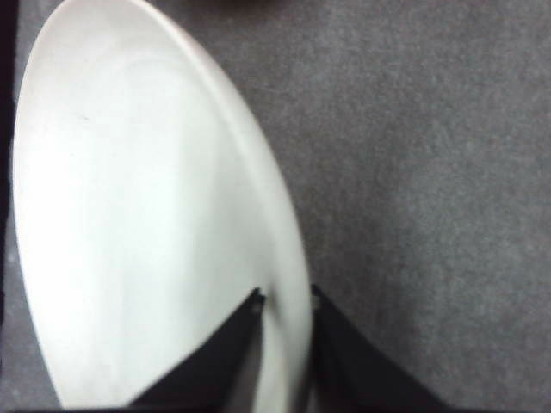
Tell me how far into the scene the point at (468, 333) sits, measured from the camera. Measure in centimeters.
13.9
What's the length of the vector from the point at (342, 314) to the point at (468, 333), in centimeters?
6.1
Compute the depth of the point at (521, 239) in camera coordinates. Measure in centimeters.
13.0
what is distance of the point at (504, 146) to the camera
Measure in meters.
0.131
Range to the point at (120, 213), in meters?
0.184
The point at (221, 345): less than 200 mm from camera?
yes
